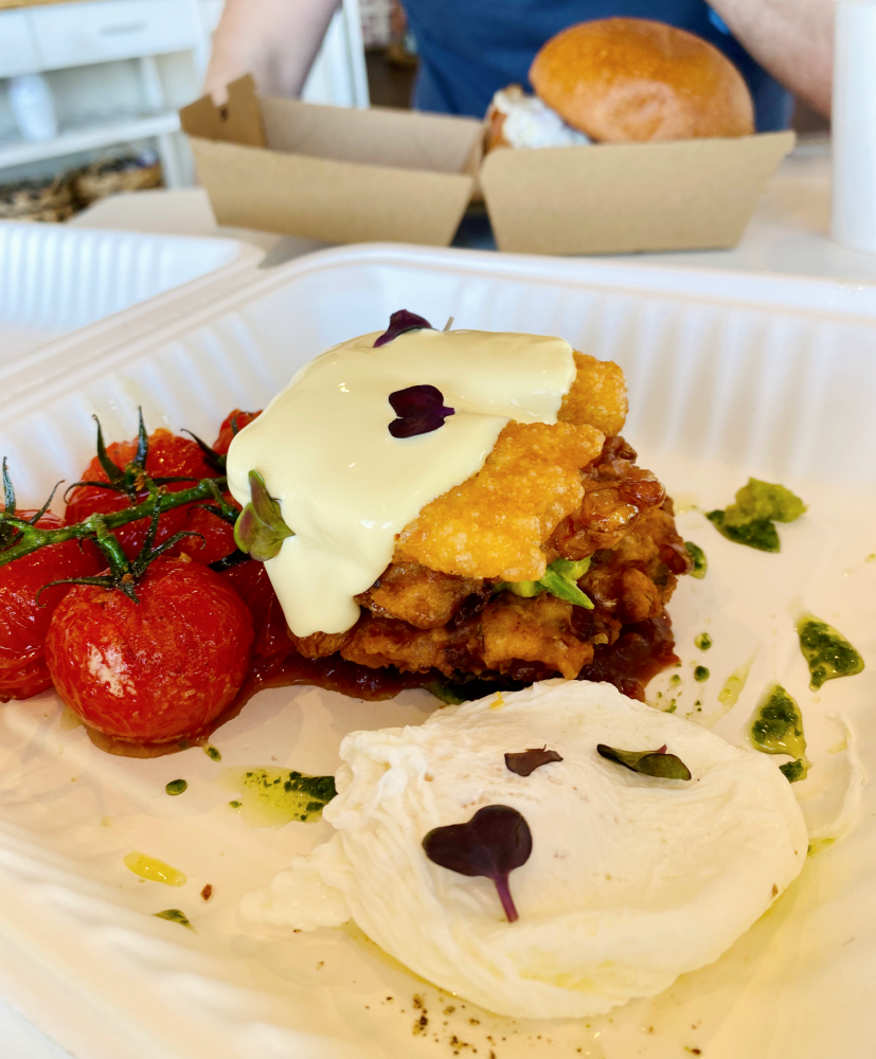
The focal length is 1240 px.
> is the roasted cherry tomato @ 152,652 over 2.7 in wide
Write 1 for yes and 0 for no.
0
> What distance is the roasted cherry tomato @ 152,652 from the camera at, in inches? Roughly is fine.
The roasted cherry tomato @ 152,652 is at a depth of 10 in.
